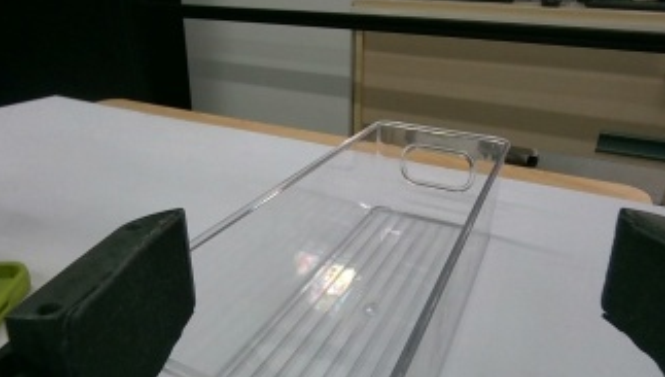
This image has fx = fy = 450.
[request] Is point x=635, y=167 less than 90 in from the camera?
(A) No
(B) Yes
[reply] (B) Yes
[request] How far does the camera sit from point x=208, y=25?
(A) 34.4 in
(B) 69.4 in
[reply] (B) 69.4 in
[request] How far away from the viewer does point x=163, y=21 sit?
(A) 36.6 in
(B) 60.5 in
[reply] (B) 60.5 in
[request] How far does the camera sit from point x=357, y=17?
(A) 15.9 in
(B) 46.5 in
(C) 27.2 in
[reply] (B) 46.5 in
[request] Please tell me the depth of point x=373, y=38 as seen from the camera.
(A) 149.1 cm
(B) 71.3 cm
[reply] (A) 149.1 cm
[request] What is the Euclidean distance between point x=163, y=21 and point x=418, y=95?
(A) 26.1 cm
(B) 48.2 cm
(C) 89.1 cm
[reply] (C) 89.1 cm
